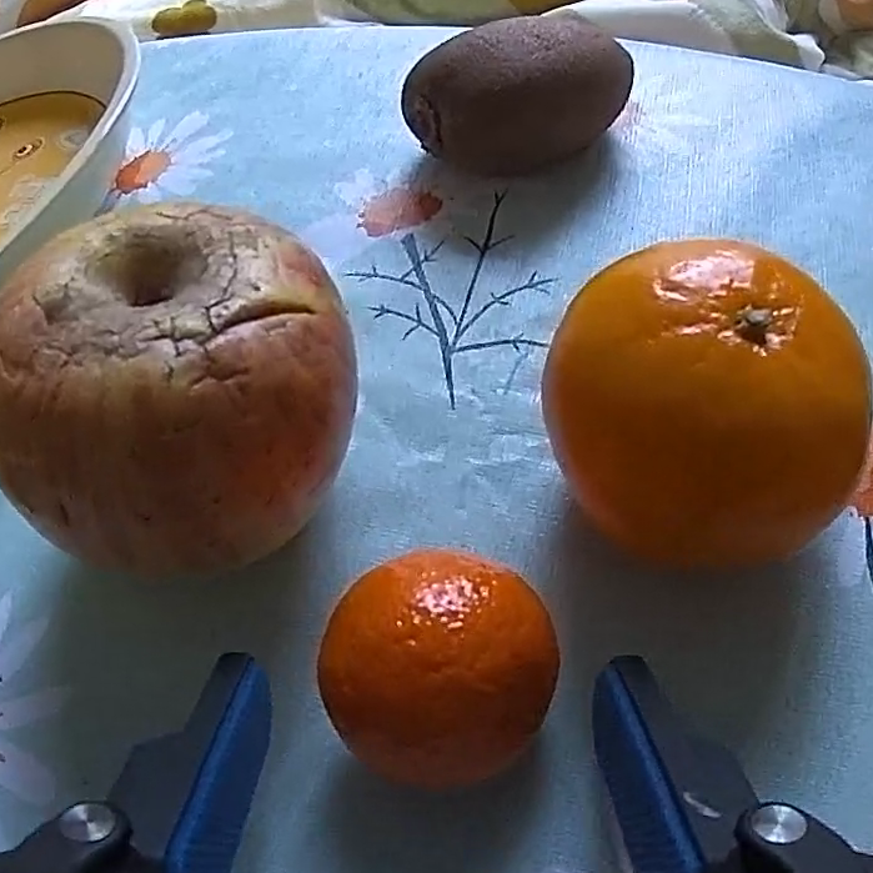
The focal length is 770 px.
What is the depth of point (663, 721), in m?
0.096
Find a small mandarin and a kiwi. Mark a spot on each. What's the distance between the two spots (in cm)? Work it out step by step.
Small mandarin: pixel (440, 658), depth ≈ 10.6 cm
Kiwi: pixel (517, 95), depth ≈ 17.4 cm
Difference across the image ≈ 12.4 cm
Depth difference = 17.4 − 10.6 = 6.8 cm
Straight-line distance = √(difference across the image² + depth difference²) = √(12.4² + 6.8²) = 14.1 cm
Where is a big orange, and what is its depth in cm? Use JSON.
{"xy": [705, 382], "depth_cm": 10.5}
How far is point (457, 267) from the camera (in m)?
0.185
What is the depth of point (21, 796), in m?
0.135
